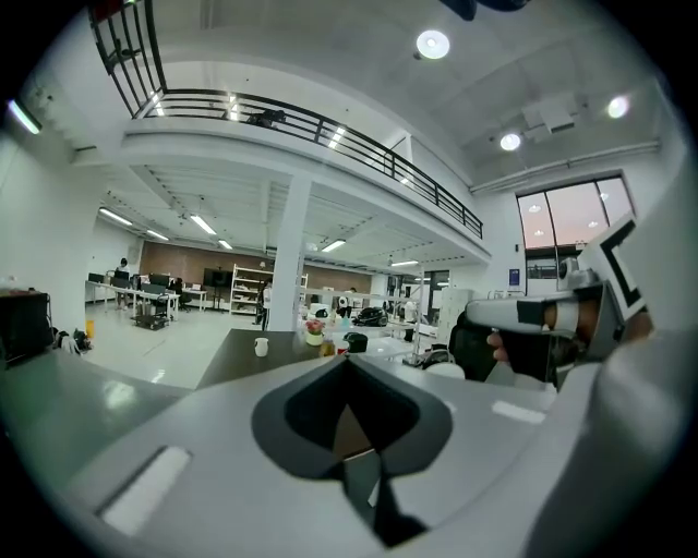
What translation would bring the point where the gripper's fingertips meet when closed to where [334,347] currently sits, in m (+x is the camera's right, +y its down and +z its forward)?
(-0.075, 0.320, 0.748)

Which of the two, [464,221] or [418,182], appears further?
[464,221]

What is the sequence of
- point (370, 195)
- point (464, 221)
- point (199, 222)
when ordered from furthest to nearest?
point (464, 221) → point (199, 222) → point (370, 195)

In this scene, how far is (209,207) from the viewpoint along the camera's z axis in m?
2.69

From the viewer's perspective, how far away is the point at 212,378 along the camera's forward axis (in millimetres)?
505

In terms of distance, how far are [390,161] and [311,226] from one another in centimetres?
212.4

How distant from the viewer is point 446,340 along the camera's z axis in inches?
176.24

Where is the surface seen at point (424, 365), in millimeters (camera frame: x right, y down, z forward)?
(555, 618, 1025)

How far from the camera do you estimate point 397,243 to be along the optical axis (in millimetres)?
4272

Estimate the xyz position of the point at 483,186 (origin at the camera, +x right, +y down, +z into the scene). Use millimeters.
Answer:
(4207, -2836, 3785)

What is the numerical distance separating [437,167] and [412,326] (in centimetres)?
393.7

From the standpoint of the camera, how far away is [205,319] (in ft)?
13.30

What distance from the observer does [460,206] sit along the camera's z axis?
11.670 ft

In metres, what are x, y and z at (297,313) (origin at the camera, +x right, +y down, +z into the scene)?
(-0.498, 0.348, 1.600)

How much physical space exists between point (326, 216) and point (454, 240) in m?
2.58

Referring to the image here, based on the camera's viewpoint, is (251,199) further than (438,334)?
No

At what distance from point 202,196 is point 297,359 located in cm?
334.5

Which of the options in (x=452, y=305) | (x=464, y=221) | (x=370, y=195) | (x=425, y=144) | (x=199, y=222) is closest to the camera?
(x=370, y=195)

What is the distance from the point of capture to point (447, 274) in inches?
220.30

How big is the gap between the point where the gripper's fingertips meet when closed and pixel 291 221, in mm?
1629

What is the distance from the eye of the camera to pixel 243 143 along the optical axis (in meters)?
1.25

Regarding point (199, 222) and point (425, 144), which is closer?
point (199, 222)

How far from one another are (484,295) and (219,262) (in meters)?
9.17

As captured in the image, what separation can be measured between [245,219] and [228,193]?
1179 mm

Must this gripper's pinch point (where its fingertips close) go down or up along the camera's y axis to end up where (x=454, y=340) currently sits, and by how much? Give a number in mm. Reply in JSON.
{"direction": "down", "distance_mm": 465}

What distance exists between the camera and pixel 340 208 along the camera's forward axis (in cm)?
270.6

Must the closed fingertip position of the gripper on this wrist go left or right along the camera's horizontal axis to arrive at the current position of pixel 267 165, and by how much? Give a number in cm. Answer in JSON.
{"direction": "left", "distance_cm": 81.2}
